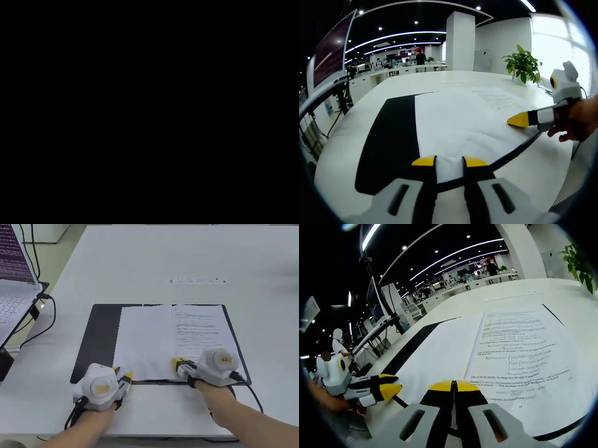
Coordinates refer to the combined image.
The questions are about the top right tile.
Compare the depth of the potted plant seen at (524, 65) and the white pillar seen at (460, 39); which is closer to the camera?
the potted plant
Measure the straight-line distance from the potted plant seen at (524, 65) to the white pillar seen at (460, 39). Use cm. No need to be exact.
239 centimeters
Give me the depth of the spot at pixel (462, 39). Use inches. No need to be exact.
89 inches
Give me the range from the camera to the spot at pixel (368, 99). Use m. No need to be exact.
0.32 meters
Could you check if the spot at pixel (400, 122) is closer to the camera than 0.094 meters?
no
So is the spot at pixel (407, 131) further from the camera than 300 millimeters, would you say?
no
